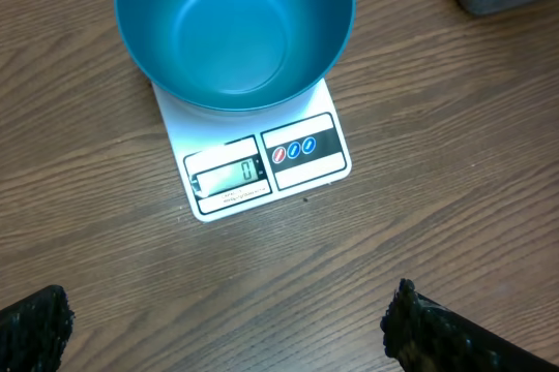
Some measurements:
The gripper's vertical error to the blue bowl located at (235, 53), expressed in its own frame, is 5 centimeters up.
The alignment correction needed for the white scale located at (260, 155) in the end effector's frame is 2 centimeters to the right and 4 centimeters down.
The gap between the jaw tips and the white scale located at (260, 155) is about 22 centimeters.
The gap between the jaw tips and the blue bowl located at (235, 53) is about 25 centimeters.
